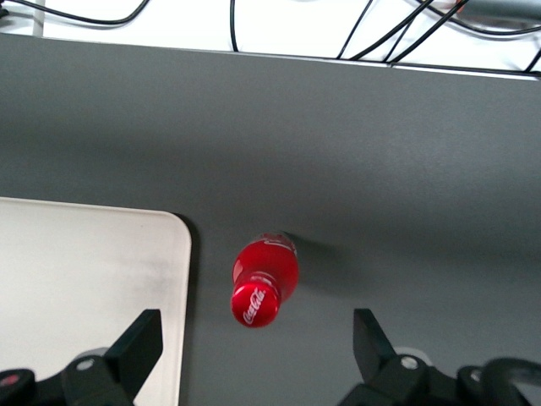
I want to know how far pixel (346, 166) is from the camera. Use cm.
35.7 centimeters
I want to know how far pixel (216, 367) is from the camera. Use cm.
36.1 centimeters
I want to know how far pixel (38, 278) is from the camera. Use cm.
36.5 centimeters
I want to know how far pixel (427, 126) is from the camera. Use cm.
35.6 centimeters
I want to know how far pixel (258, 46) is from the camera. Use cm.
36.5 centimeters
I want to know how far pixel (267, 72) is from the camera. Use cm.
35.9 centimeters
